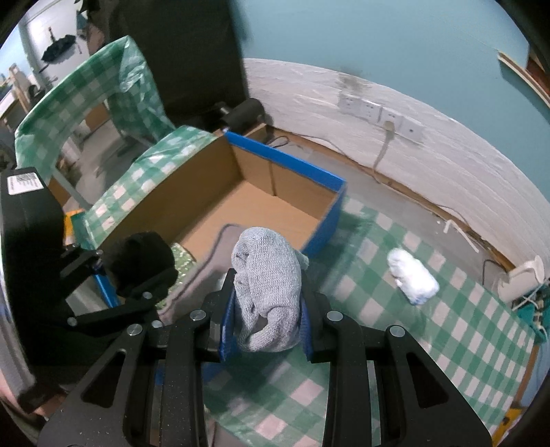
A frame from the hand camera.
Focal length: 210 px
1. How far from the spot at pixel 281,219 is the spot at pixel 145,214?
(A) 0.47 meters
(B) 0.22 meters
B
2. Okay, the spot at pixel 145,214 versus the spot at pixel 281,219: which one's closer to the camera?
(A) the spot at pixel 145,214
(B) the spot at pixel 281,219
A
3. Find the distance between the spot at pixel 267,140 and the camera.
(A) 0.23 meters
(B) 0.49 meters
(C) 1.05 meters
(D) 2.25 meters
C
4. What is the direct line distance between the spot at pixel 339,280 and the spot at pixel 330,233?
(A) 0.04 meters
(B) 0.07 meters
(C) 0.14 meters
B
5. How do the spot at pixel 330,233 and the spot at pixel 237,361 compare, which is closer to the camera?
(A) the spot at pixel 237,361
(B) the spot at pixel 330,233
A
